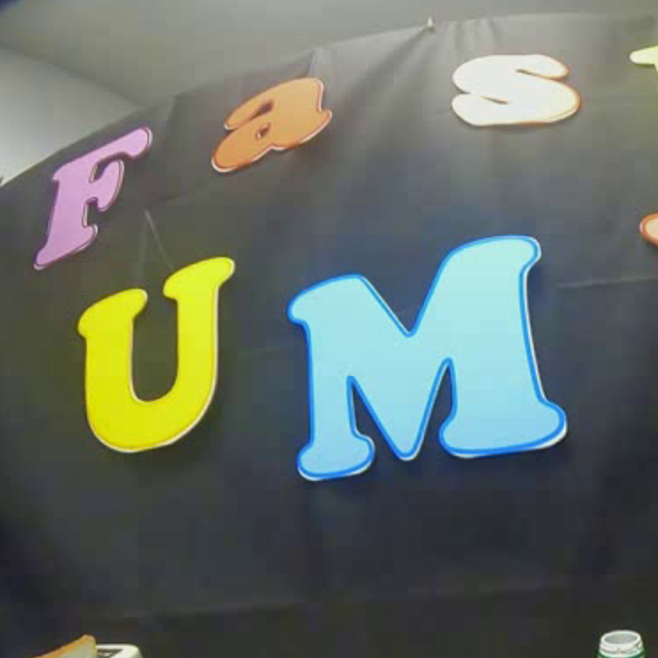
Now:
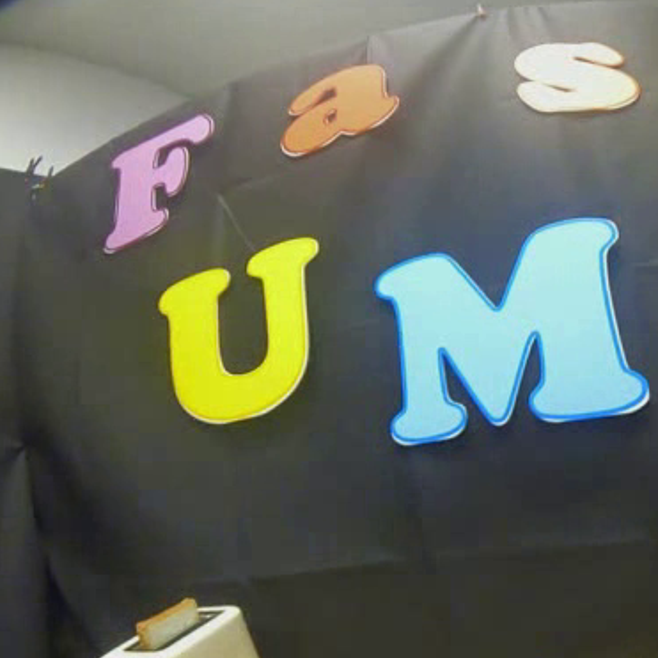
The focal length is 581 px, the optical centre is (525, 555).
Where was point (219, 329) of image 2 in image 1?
[132, 352]
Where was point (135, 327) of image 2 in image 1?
[56, 346]
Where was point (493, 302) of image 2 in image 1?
[406, 327]
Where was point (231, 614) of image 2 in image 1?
[128, 653]
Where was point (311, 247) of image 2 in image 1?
[227, 267]
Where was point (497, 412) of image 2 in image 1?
[405, 446]
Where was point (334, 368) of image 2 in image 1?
[243, 395]
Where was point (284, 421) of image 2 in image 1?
[191, 450]
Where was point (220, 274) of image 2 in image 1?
[138, 294]
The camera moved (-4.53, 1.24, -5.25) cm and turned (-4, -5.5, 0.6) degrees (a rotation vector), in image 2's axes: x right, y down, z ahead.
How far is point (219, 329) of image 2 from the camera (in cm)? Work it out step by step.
In image 1: (132, 352)
Lens distortion: too large to triangulate
Depth by eye ≈ 76.4 cm
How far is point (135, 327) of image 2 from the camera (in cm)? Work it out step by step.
In image 1: (56, 346)
Lens distortion: too large to triangulate
Depth by eye ≈ 77.0 cm
